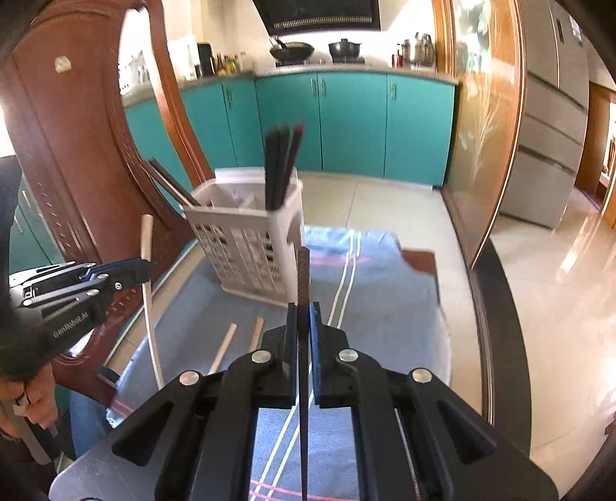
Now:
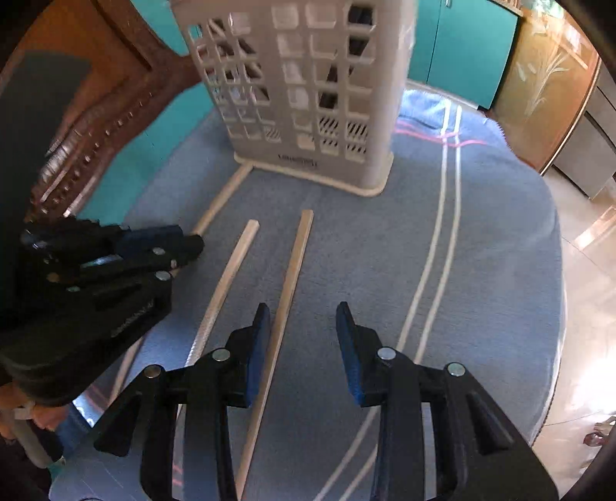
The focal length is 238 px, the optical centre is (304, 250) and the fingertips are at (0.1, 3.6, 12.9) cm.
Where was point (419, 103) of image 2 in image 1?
[334, 236]
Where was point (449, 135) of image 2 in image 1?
[351, 257]
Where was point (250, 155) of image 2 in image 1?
[231, 287]
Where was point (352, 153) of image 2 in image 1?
[278, 288]
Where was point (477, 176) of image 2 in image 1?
[362, 283]
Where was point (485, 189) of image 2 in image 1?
[365, 291]
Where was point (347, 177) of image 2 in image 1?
[279, 298]
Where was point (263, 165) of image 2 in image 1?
[237, 294]
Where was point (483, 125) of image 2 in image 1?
[378, 242]
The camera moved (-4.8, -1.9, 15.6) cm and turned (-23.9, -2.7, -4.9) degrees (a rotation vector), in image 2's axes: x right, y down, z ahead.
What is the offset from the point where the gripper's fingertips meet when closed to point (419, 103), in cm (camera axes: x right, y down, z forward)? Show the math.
In image 1: (334, 236)
Lens distortion: too large to triangulate
Estimated depth: about 19.4 cm
Right of the camera: about 12.1 cm
Down from the camera: about -15.6 cm
Offset = (right, down, depth) - fingertips = (12.1, -15.6, 19.4) - (0.1, 3.6, 12.9) = (12.0, -19.2, 6.5) cm
Would the fingertips close on that exact spot? no
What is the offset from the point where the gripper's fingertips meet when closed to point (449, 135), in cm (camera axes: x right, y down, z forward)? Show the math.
In image 1: (351, 257)
Lens distortion: too large to triangulate
Estimated depth: about 18.2 cm
Right of the camera: about 14.3 cm
Down from the camera: about -11.3 cm
Offset = (right, down, depth) - fingertips = (14.3, -11.3, 18.2) - (0.1, 3.6, 12.9) = (14.2, -14.9, 5.3) cm
Would the fingertips close on that exact spot? no
